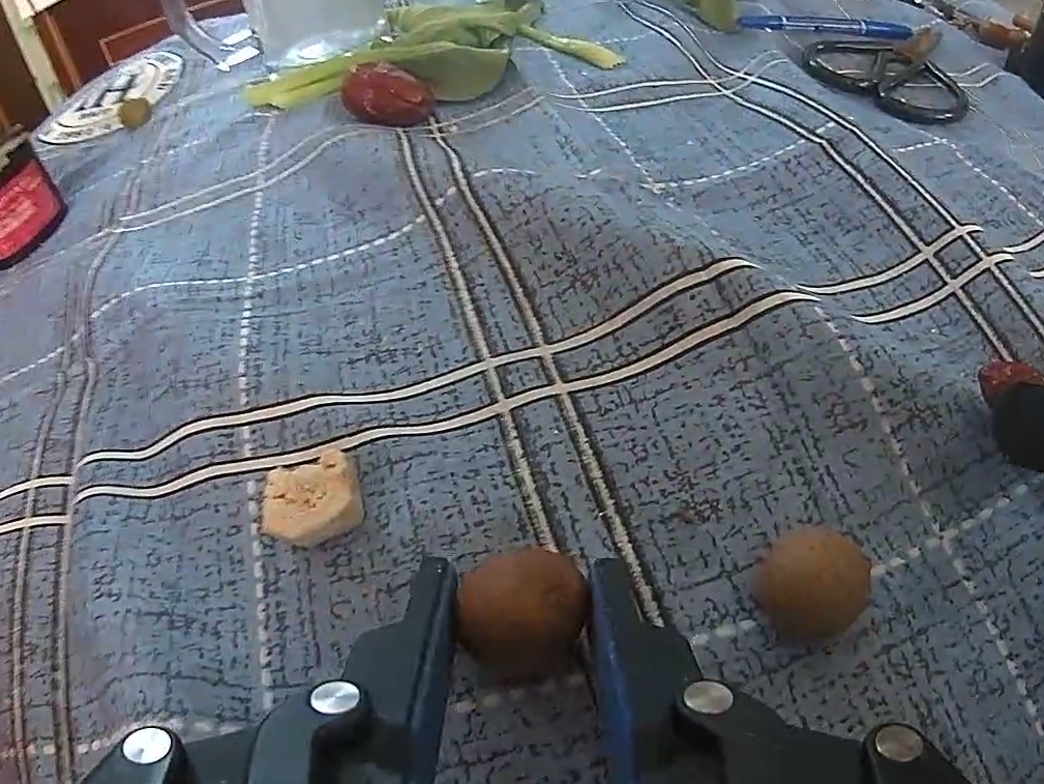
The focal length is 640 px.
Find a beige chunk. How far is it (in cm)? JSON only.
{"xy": [309, 502], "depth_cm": 13.6}
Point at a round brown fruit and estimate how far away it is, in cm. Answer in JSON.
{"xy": [524, 623], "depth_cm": 10.5}
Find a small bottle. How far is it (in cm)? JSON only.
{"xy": [3, 207], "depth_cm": 23.6}
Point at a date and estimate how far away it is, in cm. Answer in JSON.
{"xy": [995, 373], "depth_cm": 11.6}
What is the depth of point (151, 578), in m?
0.136
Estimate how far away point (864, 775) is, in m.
0.062
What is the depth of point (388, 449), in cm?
15.6
